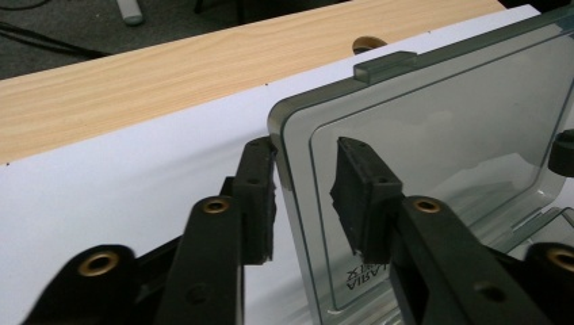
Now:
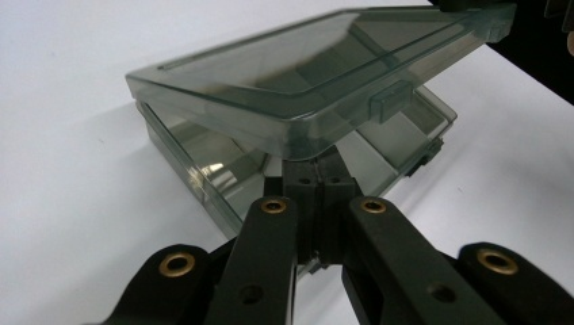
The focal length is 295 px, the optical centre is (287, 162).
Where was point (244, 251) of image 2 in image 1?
on the gripper
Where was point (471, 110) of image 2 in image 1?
out of view
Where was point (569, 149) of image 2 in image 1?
out of view
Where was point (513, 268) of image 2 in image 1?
on the gripper
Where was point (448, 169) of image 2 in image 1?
out of view
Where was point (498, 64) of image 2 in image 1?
out of view
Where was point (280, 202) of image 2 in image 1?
on the gripper
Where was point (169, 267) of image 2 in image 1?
on the gripper
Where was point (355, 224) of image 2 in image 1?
on the gripper
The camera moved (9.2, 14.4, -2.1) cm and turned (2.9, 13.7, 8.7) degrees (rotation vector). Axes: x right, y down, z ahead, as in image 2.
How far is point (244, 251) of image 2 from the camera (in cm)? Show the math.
In image 1: it moves with the camera, so can't triangulate
Estimated depth ~ 6.1 cm
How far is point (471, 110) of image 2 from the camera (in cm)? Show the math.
In image 1: out of view, so can't triangulate
Estimated depth ~ 32.3 cm
